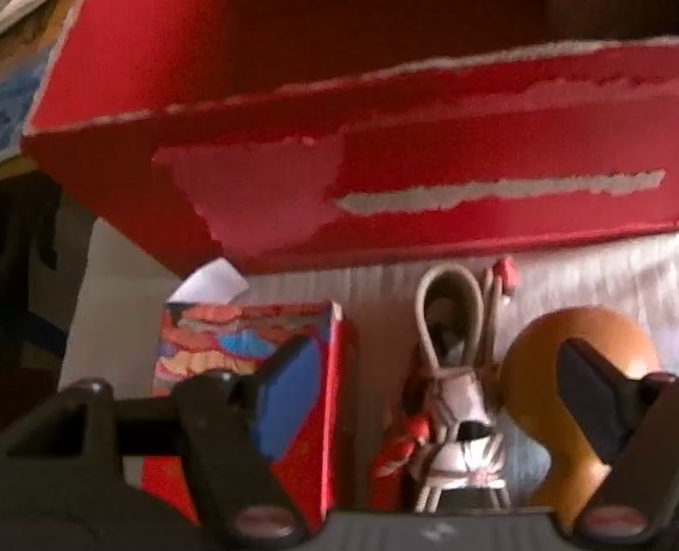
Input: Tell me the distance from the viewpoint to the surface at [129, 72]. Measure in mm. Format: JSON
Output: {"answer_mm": 252}
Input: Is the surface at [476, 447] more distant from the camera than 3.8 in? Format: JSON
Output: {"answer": true}
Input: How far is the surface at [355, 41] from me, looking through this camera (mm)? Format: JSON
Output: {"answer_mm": 329}
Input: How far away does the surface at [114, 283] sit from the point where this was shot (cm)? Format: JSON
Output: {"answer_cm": 32.0}
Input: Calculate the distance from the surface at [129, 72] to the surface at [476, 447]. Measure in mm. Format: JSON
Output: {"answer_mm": 216}
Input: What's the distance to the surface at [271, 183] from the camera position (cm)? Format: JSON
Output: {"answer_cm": 20.2}
